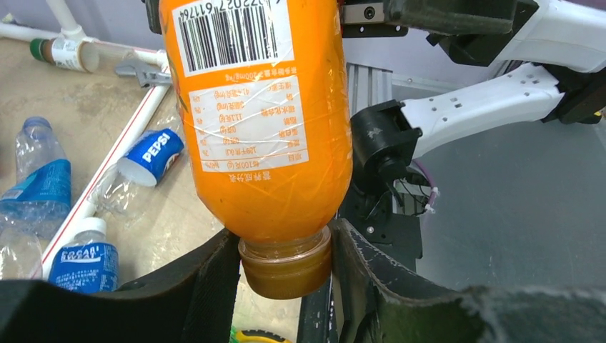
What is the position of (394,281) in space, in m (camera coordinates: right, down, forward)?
(0.021, 0.027, 0.075)

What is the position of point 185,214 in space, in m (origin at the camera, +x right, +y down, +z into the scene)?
(-0.172, 0.059, 0.436)

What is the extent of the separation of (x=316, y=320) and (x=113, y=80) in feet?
1.79

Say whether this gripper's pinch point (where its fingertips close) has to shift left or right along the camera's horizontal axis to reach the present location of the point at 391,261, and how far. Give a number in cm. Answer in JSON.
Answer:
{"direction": "right", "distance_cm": 3.3}

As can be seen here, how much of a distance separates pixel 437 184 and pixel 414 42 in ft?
0.94

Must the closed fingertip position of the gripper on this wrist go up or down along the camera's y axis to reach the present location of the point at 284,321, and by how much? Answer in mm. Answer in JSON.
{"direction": "down", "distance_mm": 157}

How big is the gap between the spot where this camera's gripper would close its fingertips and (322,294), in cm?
28.5

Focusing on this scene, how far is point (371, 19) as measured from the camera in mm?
156

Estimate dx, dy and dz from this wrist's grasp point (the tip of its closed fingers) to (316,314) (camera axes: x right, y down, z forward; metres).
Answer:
(0.019, 0.153, 0.237)

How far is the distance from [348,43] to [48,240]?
57.9 centimetres

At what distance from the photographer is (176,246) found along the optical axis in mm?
409

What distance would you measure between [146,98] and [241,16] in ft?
1.67

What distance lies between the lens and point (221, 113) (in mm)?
92

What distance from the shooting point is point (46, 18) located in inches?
25.63

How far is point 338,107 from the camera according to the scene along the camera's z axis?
10.4cm

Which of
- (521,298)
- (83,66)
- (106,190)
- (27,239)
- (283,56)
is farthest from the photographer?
(83,66)

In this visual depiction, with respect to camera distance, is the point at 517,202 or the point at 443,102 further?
the point at 517,202

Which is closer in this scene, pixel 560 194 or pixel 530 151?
pixel 560 194

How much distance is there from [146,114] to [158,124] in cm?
2.3

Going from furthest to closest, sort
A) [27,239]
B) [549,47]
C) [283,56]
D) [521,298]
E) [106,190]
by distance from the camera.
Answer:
[106,190], [27,239], [549,47], [283,56], [521,298]

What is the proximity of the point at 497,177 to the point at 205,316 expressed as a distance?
57.9 cm

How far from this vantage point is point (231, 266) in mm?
115

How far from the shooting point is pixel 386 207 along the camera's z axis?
0.46 m

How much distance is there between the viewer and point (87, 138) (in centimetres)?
48.8

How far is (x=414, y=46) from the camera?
60.2 centimetres

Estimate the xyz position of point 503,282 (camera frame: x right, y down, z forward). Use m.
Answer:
(0.277, 0.155, 0.430)
